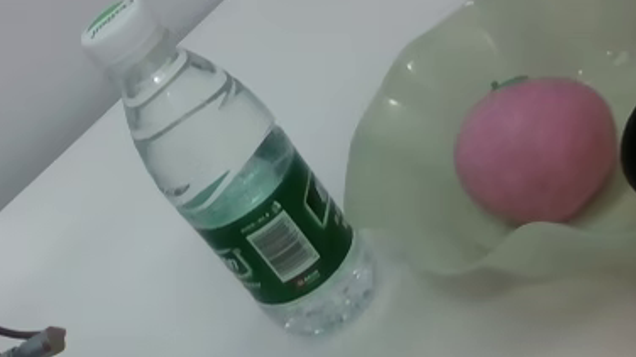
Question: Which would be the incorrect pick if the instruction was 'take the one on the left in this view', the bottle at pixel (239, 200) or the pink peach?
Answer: the pink peach

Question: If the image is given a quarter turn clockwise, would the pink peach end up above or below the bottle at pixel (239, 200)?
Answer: below

